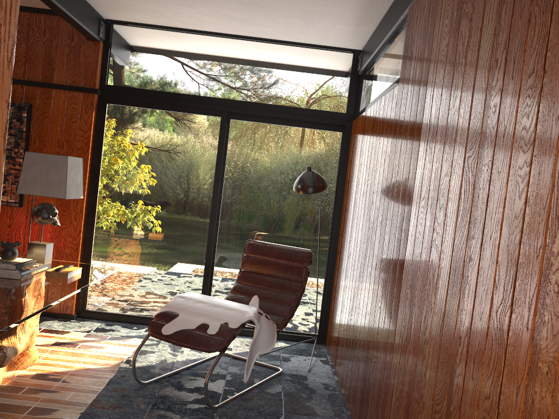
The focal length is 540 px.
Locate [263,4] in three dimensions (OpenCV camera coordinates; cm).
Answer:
(-11, -143, 378)

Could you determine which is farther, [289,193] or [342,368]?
[289,193]

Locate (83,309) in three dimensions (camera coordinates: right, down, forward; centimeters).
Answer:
(-170, 87, 470)

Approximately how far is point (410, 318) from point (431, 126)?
2.62 feet

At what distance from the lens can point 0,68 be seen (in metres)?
0.94

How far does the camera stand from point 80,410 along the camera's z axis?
292 cm

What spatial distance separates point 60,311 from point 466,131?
3931 millimetres

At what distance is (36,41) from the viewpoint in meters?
4.53

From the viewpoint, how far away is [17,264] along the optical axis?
10.3 ft

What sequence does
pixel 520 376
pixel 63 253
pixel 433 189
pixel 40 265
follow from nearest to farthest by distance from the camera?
pixel 520 376, pixel 433 189, pixel 40 265, pixel 63 253

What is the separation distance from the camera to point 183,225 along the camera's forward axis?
4.69 metres

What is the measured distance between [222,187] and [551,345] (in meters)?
3.77

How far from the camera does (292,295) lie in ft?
13.1

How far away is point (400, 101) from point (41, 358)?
2831 millimetres

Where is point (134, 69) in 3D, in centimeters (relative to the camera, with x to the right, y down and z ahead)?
(-124, -120, 463)

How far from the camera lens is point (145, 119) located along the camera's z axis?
4.65 m

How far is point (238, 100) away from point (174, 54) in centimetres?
67

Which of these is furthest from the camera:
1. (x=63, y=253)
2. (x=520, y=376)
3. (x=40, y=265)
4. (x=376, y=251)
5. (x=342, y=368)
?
(x=63, y=253)

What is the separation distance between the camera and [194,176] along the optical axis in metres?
4.68

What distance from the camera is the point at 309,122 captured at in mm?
4686

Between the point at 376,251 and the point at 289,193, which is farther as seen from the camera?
the point at 289,193

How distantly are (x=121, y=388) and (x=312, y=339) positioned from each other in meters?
1.75
